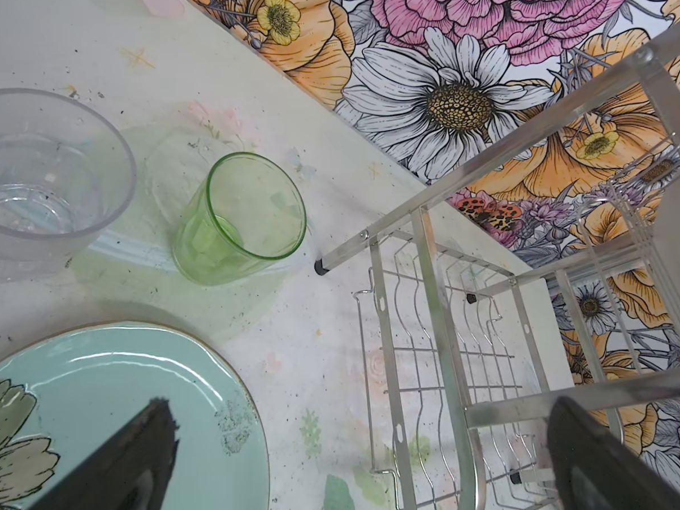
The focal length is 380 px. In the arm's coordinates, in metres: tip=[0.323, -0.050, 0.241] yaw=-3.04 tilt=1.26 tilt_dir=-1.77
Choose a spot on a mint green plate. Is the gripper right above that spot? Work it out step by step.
Mint green plate: at (28, 419)
Spot straight below the gripper: (94, 490)
Gap right in the picture ≈ -0.046 m
Gap up in the picture ≈ 0.028 m
Picture right, in the arm's axes = (cos(yaw), sin(yaw)) = (cos(-3.04), sin(-3.04)) = (-0.995, -0.101)
Picture up, in the arm's axes = (-sin(yaw), cos(yaw)) = (0.101, -0.995)
Move = gap right * picture right + gap up * picture up = -0.046 * (-0.995, -0.101) + 0.028 * (0.101, -0.995) = (0.049, -0.023) m
Goal = tip + move = (0.323, -0.050) + (0.049, -0.023) = (0.372, -0.073) m
Length of the move = sqrt(0.049^2 + (-0.023)^2) = 0.054 m
Lined up (within 0.02 m)? 0.054 >= 0.02, so no
